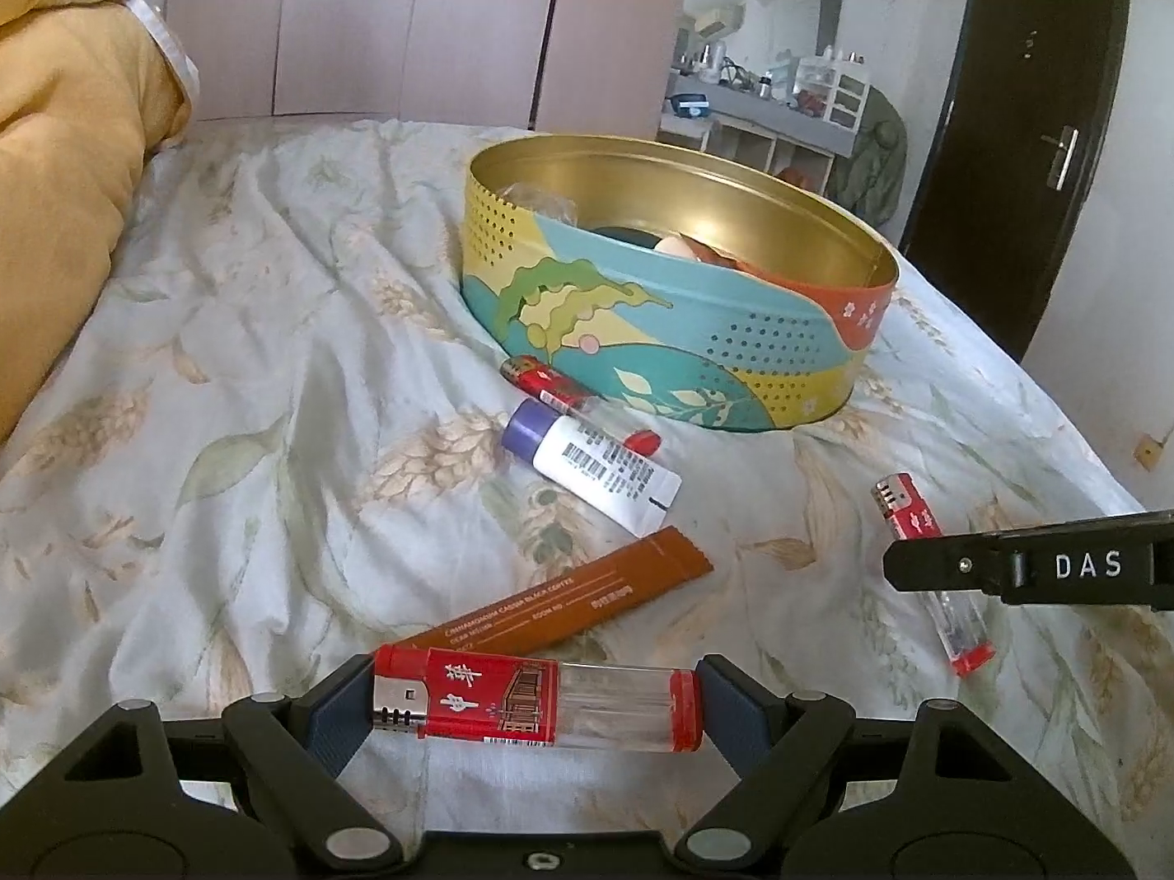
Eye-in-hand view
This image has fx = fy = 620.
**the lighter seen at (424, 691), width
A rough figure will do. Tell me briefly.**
2 centimeters or so.

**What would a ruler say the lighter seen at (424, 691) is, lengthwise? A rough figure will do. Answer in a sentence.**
I'd say 7 centimeters.

